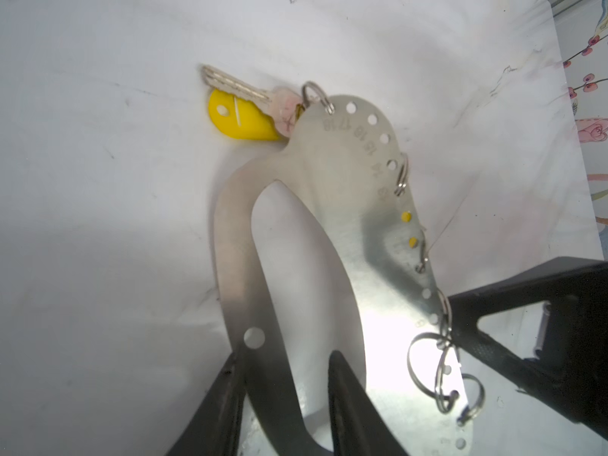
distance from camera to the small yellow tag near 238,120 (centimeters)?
10.9 cm
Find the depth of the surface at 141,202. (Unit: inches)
3.4 in
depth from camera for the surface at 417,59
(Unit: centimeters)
20.5 cm
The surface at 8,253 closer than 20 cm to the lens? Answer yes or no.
yes
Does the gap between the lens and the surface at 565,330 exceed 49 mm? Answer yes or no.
yes
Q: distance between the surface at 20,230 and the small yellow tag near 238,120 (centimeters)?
8.0 cm
